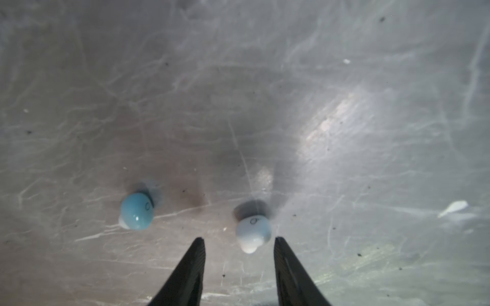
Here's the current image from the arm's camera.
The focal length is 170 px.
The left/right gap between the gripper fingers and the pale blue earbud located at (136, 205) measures 6 cm left.
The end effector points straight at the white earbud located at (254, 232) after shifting 1 cm right and 0 cm up.
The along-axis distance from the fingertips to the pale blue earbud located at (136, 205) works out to 1 cm.
